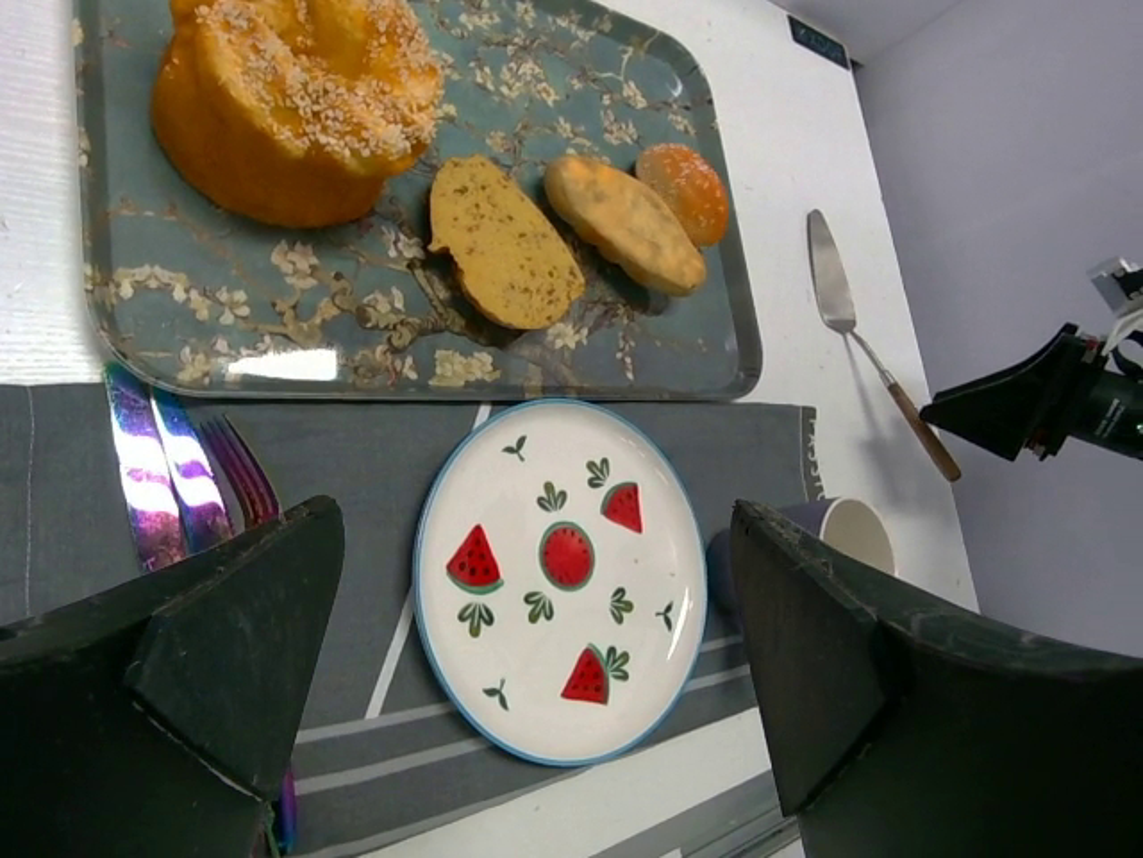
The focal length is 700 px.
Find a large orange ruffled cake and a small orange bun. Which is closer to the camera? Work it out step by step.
Large orange ruffled cake: pixel (295, 99), depth ≈ 28.9 cm
Small orange bun: pixel (684, 190), depth ≈ 49.4 cm
Depths: 28.9 < 49.4
Closer: large orange ruffled cake
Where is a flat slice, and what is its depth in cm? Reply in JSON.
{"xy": [502, 240], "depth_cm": 40.9}
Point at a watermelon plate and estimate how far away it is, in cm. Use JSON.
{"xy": [536, 671], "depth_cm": 38.7}
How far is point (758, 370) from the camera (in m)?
0.55
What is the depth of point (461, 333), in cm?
41.0
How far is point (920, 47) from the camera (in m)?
0.80
